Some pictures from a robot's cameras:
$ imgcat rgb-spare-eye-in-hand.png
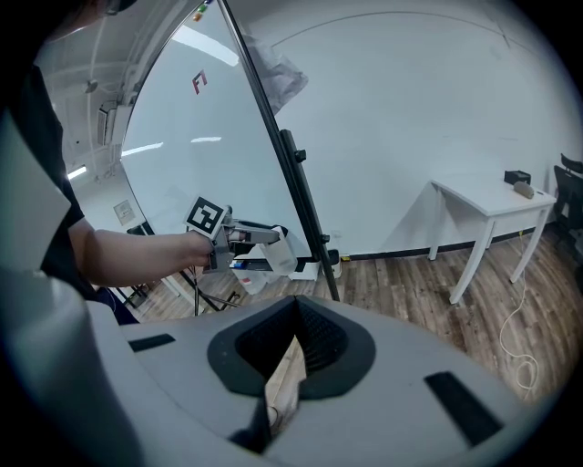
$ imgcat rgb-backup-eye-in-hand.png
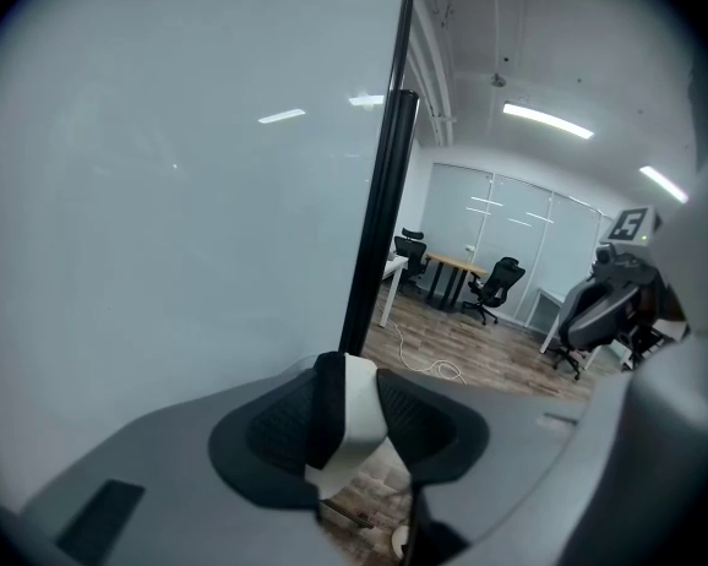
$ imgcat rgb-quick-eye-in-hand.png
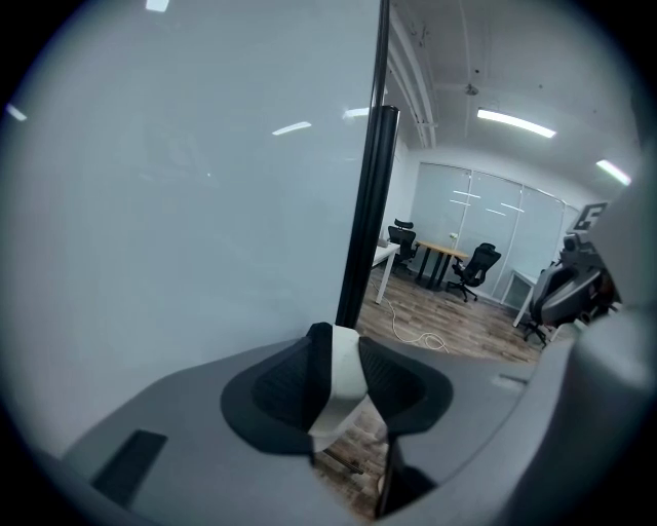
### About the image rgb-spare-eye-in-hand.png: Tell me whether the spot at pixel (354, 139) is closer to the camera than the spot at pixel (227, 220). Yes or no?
no

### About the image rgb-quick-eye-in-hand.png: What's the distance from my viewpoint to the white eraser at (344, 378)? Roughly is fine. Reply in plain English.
Its depth is about 9cm.

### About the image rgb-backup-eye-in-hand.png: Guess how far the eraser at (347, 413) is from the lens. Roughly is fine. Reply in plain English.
Its depth is about 8cm.

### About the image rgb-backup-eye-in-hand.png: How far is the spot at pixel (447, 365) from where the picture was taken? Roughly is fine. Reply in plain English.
It's roughly 160cm from the lens.

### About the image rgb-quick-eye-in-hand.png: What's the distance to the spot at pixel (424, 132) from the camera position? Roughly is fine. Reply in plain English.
212cm from the camera.

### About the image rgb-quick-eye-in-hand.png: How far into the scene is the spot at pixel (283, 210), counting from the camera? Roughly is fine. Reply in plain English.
7cm from the camera.

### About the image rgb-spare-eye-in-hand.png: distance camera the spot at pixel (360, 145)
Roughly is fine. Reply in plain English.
89cm, roughly.

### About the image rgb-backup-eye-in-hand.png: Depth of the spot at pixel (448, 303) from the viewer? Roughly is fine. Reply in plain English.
314cm, roughly.

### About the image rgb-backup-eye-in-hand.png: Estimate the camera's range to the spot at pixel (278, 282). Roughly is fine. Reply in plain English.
8cm or so.

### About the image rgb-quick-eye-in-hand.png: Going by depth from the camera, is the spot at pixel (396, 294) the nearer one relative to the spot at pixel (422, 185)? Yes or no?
yes

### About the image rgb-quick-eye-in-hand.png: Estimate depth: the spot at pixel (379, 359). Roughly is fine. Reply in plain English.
It's about 8cm away.

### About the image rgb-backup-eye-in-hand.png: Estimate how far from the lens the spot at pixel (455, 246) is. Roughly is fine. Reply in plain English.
318cm or so.

